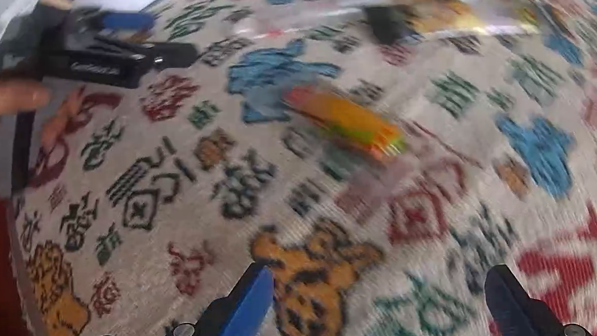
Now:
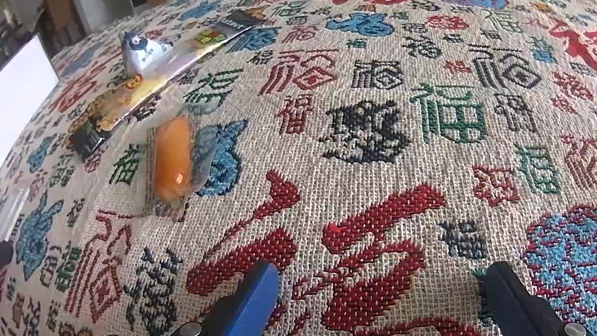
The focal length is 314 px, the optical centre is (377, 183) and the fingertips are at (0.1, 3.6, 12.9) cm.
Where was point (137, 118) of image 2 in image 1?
[458, 48]
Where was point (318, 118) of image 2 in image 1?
out of view
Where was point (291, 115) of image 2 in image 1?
out of view
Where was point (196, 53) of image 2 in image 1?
[515, 22]
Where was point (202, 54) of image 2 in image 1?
[521, 28]
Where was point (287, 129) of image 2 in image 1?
out of view
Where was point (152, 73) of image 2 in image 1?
[474, 10]
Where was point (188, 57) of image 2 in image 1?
[507, 19]
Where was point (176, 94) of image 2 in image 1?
[496, 51]
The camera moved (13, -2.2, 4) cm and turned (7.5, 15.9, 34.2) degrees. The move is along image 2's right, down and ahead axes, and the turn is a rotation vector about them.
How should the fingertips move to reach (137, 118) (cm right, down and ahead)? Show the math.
Match in image 1: (458, 48)
Lens distortion: too large to triangulate
Depth by eye ≈ 19.1 cm
Right of the camera ≈ -19.0 cm
Down from the camera ≈ -5.1 cm
From the fingertips = (right, down, depth) − fingertips = (-19.0, -5.1, 19.1) − (0.1, 3.6, 12.9) = (-19.1, -8.7, 6.2) cm
Between the fingers? no
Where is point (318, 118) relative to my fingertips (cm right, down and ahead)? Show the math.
Match in image 1: out of view, so can't triangulate
Depth by eye ≈ 17.5 cm
Right of the camera = (x − centre x) × depth ÷ focal length = (318 − 377) × 17.5 ÷ 314 = -3.3 cm
Down from the camera = (y − centre y) × depth ÷ focal length = (118 − 183) × 17.5 ÷ 314 = -3.6 cm
From the fingertips = (right, down, depth) − fingertips = (-3.3, -3.6, 17.5) − (0.1, 3.6, 12.9) = (-3.4, -7.2, 4.6) cm
Between the fingers? no
